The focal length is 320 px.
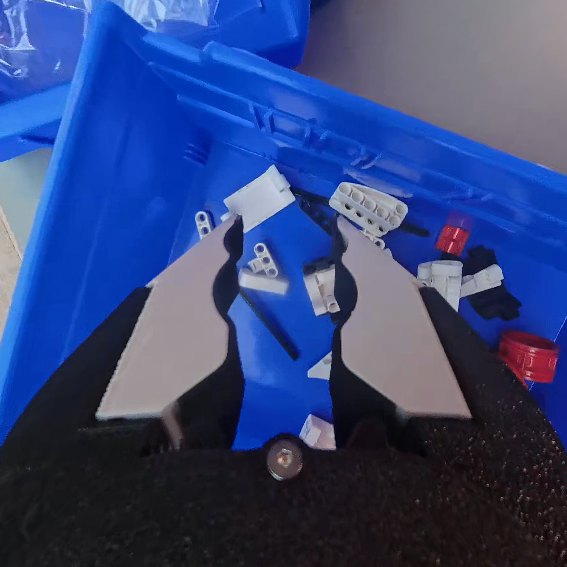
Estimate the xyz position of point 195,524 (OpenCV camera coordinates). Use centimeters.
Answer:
(-1.2, 3.3, 4.9)

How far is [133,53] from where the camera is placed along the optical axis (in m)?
0.104

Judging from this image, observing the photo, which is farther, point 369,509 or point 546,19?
point 546,19

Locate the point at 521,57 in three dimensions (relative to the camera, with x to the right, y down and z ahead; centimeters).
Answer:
(14.4, -13.7, 17.7)

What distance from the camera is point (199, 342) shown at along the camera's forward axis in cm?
7.9

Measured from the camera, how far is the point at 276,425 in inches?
9.16

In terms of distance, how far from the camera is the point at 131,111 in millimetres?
117

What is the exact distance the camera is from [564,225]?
0.414 ft

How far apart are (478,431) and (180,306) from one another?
0.239 feet

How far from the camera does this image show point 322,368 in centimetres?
21.8

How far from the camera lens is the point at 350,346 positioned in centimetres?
7.7

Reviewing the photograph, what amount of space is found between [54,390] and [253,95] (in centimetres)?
10.4

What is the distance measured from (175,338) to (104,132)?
0.081 metres

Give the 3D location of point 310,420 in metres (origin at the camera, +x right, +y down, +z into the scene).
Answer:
(0.018, 0.089, 0.223)

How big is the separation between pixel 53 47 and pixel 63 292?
0.129 m

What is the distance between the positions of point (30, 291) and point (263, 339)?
0.136m

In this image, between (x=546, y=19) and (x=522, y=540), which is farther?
(x=546, y=19)

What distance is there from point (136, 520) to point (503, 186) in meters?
0.135

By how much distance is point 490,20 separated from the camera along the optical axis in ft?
0.565

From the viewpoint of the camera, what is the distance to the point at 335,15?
0.173 meters

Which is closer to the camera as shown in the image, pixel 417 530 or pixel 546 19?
pixel 417 530
